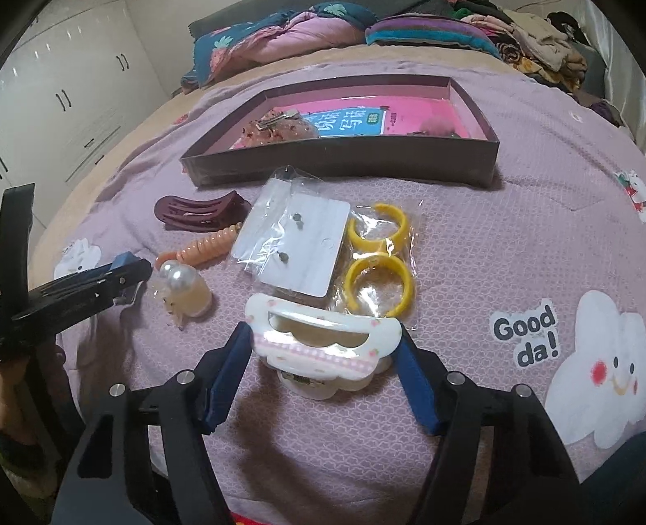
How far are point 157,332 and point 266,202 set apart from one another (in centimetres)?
12.3

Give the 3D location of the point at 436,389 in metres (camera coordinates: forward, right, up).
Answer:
(0.065, 0.035, -0.039)

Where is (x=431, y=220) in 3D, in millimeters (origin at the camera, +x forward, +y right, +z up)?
(152, 71, 27)

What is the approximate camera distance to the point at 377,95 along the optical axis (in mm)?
311

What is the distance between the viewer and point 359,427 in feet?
0.319

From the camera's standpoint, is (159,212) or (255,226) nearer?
(255,226)

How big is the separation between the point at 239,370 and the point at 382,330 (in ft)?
0.197

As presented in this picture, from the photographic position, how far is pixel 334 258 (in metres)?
0.141

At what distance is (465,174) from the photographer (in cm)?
16.3

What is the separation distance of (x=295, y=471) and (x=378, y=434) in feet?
0.144

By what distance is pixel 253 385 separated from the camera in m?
0.118

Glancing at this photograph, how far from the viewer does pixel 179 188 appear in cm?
26.6

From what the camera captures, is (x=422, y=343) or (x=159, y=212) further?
(x=159, y=212)

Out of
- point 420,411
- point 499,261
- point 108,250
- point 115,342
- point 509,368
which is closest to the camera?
point 420,411

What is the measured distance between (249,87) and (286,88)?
9.58 inches

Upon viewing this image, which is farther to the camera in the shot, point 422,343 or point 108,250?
point 108,250

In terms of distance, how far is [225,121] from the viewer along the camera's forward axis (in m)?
0.287

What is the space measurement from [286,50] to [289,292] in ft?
4.278

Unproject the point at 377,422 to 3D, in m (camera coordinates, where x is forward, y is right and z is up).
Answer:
(0.097, 0.025, -0.073)

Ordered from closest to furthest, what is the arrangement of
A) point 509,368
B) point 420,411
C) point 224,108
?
point 420,411
point 509,368
point 224,108

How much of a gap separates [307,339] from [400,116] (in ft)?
0.879

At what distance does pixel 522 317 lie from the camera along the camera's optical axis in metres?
0.103

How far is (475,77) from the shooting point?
336 mm
